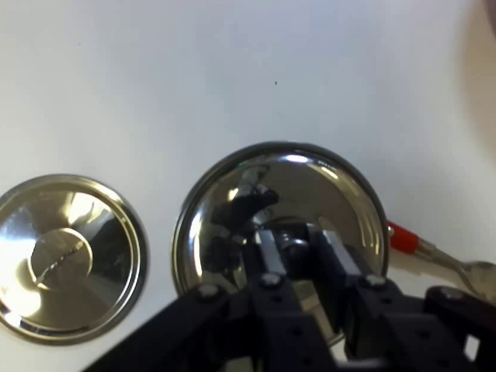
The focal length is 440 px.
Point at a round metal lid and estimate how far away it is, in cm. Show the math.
Pixel: (60, 242)
Edges: (59, 175), (59, 343)
Span in pixels = 343 - 175 = 168 px
True span ≈ 10.1 cm
Depth = focal length * true span / span in pixels = 440 * 10.1 / 168 = 26.5 cm
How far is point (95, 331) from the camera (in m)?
0.263
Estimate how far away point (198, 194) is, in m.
0.182
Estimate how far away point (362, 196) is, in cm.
18.1
